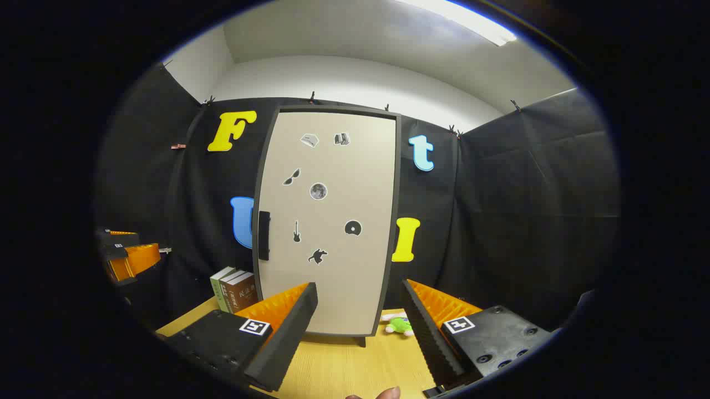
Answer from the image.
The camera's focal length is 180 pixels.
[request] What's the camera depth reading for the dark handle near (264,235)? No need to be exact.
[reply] 417mm
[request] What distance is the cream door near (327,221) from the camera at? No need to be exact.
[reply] 454mm
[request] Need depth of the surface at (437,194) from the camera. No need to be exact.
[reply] 1165mm
